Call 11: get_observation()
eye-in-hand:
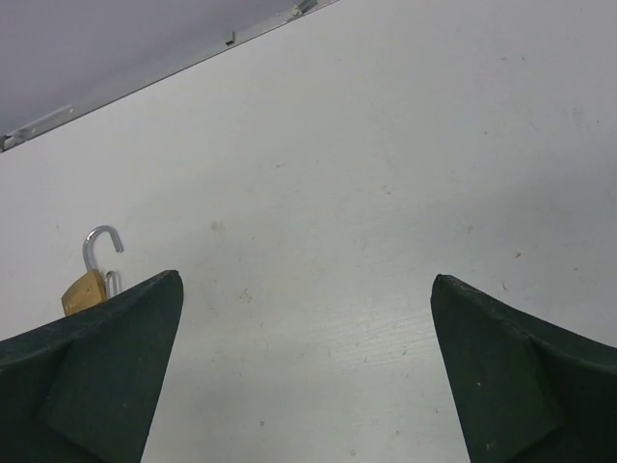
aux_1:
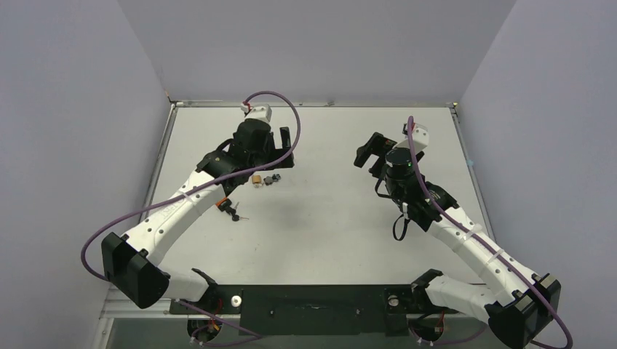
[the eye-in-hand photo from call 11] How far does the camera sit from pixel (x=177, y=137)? 57.3 cm.
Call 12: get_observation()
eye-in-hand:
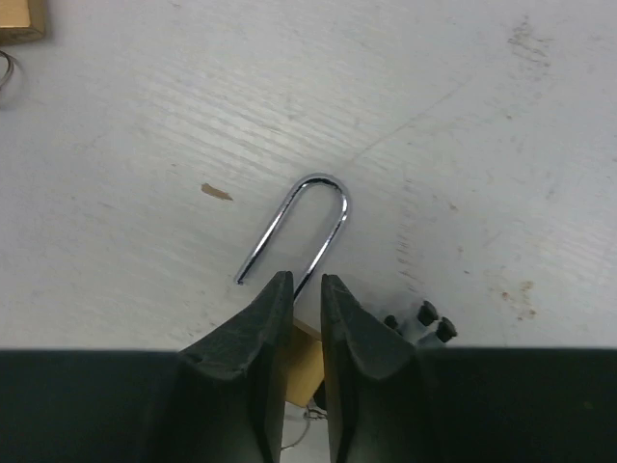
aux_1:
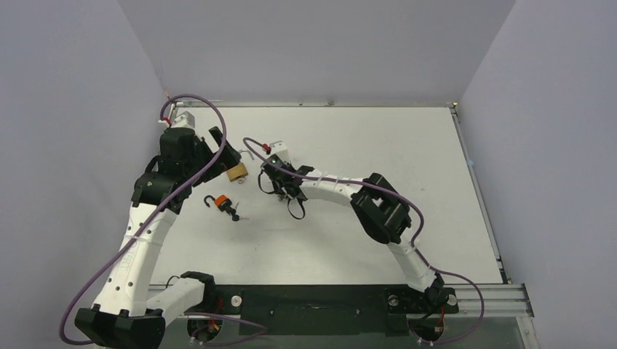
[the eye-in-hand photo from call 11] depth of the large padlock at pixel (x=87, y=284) 54.1 cm.
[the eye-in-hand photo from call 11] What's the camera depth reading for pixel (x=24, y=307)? 60.6 cm.
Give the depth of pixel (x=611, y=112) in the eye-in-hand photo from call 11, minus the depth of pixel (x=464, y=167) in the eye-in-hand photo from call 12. 19.4 cm.
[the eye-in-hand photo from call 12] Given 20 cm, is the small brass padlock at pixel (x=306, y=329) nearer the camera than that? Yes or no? Yes.
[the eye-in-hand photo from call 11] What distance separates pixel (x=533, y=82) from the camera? 38.8 cm.
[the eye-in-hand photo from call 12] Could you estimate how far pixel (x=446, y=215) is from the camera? 16.0 cm.
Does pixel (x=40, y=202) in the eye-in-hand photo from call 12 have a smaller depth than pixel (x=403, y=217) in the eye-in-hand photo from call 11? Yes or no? Yes.
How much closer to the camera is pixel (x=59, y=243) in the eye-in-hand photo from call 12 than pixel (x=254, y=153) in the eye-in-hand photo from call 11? 34.4 cm.
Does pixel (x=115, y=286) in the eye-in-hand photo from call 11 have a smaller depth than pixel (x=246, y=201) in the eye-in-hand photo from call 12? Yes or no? No.
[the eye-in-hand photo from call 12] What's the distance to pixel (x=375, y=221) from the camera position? 16.1 cm.
